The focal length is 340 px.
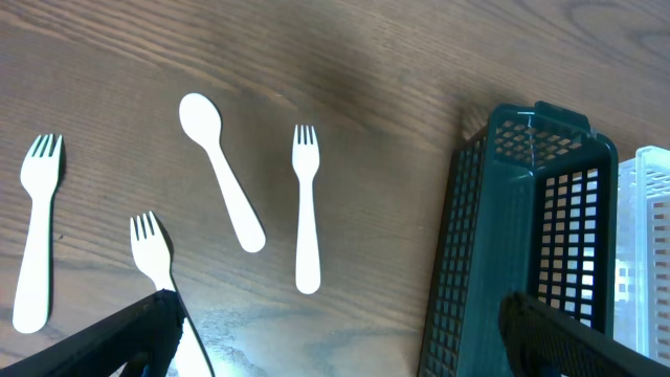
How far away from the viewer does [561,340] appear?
0.067 m

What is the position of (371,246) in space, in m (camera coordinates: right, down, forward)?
(0.032, 0.055, 0.328)

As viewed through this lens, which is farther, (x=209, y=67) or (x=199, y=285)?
(x=209, y=67)

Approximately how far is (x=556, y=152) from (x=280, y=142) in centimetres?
26.8

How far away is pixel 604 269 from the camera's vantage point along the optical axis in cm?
27.4

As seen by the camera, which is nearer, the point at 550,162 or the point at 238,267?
the point at 238,267

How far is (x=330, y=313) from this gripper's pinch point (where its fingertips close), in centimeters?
22.9

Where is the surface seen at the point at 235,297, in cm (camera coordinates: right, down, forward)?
(-9.0, 9.5, 29.6)

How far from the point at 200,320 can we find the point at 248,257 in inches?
2.57

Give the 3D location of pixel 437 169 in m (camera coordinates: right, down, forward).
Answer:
(0.104, -0.021, 0.357)

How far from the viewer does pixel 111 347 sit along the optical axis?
7.2 cm

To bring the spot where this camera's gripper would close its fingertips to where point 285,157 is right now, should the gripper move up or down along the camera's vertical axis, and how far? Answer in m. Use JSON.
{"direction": "up", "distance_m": 0.064}

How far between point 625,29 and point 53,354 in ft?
2.070

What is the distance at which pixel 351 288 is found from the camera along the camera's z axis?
317 mm

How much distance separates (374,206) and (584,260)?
0.623ft

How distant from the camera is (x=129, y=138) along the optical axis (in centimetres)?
30.3

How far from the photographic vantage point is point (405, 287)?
32.8cm

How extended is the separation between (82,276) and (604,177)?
451mm

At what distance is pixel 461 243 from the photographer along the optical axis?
0.289m

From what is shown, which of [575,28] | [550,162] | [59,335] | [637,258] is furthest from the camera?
[575,28]

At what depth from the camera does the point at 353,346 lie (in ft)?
1.011

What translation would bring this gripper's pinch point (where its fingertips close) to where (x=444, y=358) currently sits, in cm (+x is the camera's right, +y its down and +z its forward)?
(8.5, 10.0, 17.0)

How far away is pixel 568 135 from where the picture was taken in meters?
0.298

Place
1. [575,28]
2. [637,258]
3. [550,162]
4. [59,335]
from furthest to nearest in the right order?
[575,28], [550,162], [637,258], [59,335]

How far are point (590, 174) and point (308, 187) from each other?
0.264m

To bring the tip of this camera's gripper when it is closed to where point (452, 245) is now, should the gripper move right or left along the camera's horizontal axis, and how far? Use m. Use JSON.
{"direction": "right", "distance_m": 0.104}

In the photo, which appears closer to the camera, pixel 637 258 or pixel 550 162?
pixel 637 258
